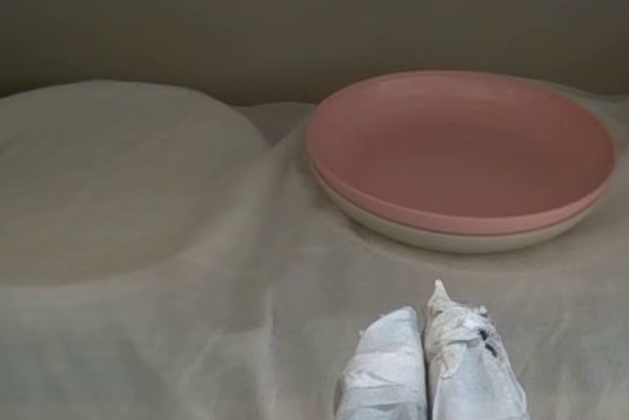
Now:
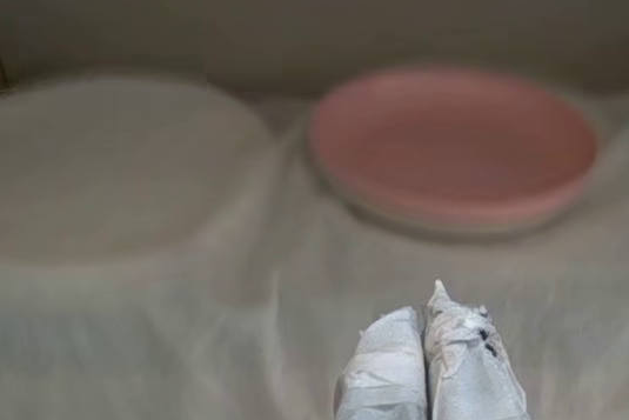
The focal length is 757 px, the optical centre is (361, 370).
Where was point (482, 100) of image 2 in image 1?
[490, 104]
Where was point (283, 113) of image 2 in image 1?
[278, 120]
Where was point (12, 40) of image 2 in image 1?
out of view
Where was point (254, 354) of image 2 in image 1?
[246, 380]
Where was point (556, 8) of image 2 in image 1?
[567, 6]
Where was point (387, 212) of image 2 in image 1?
[389, 225]
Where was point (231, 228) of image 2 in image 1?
[221, 244]
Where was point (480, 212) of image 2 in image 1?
[490, 224]
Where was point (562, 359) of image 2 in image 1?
[580, 382]
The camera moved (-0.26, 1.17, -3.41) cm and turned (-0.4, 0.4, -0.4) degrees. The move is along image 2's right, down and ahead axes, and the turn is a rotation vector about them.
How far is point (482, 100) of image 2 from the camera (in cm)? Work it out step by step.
In image 1: (490, 104)
Lens distortion: small
Corrected for the turn = (490, 104) rotated by (0.4, -0.4, 0.4) degrees = (487, 99)
Shift in x = 487 - 482 = 5 px, too small to triangulate
Depth by eye ≈ 56.3 cm
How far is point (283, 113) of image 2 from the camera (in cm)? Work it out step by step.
In image 1: (278, 120)
Lens distortion: small
Corrected for the turn = (278, 120) rotated by (0.4, -0.4, 0.4) degrees = (274, 113)
Shift in x = 274 - 283 = -9 px, too small to triangulate
Depth by eye ≈ 56.3 cm
